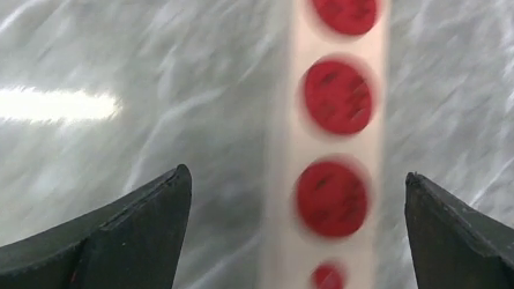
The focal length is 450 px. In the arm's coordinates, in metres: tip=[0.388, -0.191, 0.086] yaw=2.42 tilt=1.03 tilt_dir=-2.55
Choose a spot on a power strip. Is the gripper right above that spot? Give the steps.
Power strip: pixel (322, 197)
Going straight down, the gripper lands at: (244, 177)
Offset right in the image ≈ 0.026 m
Offset up in the image ≈ -0.007 m
Image right, in the arm's axes = (cos(yaw), sin(yaw)) = (cos(2.42), sin(2.42)) = (-0.751, 0.661)
Image up, in the arm's axes = (-sin(yaw), cos(yaw)) = (-0.661, -0.751)
Move = offset right × image right + offset up × image up = 0.026 × (-0.751, 0.661) + (-0.007) × (-0.661, -0.751) = (-0.015, 0.022) m
Goal = tip + move = (0.388, -0.191) + (-0.015, 0.022) = (0.373, -0.169) m
Distance to move = √((-0.015)² + 0.022²) = 0.027 m
Lined up (within 0.02 m)? 0.027 ≥ 0.02, so no
